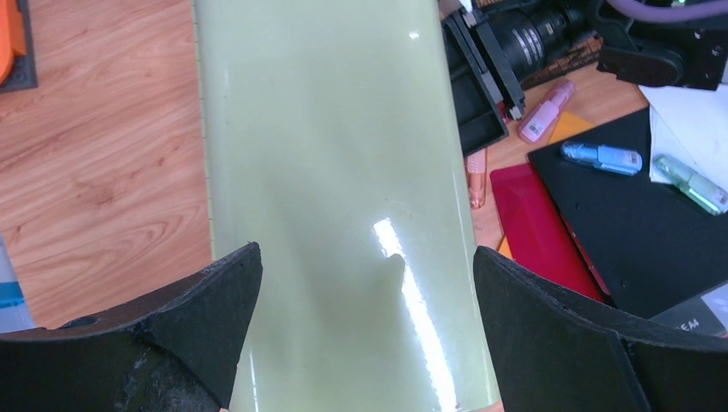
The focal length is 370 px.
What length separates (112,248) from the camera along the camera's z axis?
1.259ft

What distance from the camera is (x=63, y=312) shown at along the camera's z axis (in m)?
0.375

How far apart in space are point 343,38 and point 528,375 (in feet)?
0.655

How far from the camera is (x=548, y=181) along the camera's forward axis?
39.6cm

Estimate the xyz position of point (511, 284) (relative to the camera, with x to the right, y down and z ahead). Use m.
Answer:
(0.042, 0.022, 0.111)

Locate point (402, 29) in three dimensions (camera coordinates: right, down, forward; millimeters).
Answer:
(20, -112, 229)

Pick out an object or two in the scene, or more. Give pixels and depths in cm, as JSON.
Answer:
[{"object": "green box", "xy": [335, 129], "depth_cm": 21.5}]

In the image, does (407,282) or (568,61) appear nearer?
(407,282)

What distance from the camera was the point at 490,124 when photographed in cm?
29.4

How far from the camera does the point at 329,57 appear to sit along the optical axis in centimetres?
21.8

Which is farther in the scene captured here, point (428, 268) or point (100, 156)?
point (100, 156)

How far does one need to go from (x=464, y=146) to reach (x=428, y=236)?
0.410ft

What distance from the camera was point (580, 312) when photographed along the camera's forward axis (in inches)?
3.32

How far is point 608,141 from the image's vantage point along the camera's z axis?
41.0 cm

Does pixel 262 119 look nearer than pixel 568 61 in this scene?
Yes

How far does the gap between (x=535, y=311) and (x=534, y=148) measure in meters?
0.354

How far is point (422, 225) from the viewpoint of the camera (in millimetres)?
215

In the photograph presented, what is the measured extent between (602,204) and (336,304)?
0.327 metres
